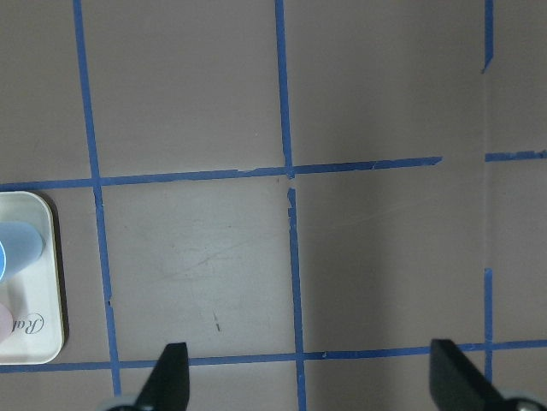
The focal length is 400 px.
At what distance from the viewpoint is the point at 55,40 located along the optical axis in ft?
1.56

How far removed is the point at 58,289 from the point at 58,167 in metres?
0.16

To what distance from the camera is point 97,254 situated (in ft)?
1.66

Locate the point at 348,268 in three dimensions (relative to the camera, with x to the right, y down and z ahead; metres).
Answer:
(0.090, 0.080, 0.500)

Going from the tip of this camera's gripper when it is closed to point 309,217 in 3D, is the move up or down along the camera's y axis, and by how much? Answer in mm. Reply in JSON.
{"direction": "up", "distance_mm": 43}

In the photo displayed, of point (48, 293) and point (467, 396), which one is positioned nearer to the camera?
point (467, 396)

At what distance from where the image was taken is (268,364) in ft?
1.69

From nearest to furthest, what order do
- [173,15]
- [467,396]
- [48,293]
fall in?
1. [467,396]
2. [173,15]
3. [48,293]

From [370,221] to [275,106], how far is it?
18.3cm

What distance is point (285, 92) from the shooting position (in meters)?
0.48

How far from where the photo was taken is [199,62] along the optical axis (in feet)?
1.56

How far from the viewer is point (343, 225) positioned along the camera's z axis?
494 mm

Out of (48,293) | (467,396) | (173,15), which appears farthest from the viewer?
(48,293)

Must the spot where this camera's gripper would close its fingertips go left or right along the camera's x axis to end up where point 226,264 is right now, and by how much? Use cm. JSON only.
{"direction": "left", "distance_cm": 7.7}

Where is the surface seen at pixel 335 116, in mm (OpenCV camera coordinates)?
(71, -108, 480)

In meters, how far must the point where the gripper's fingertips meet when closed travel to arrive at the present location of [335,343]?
0.38

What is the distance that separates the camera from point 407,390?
1.695ft

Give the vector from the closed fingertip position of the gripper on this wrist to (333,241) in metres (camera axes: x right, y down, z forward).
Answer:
(0.059, -0.012, 0.336)

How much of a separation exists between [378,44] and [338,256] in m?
0.26

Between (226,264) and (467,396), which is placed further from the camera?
(226,264)

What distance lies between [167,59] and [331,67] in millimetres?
198

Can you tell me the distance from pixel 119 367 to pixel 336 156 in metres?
0.39

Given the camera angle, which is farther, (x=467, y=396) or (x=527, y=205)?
(x=527, y=205)

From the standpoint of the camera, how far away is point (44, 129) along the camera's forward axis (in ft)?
1.60

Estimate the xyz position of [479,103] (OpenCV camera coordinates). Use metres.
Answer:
(0.243, -0.122, 0.474)

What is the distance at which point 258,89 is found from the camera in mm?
478

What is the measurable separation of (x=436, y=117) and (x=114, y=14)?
40.5 centimetres
